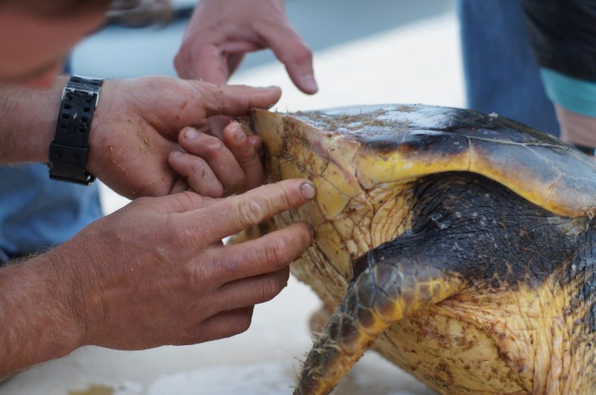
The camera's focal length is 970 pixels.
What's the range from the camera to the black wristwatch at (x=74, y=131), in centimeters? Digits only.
64
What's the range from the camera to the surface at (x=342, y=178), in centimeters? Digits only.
57
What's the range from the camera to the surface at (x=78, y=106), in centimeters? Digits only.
65
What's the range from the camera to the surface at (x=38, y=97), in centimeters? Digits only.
66
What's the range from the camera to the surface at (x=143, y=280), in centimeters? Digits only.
55
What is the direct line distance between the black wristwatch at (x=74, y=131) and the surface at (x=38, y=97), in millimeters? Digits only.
40
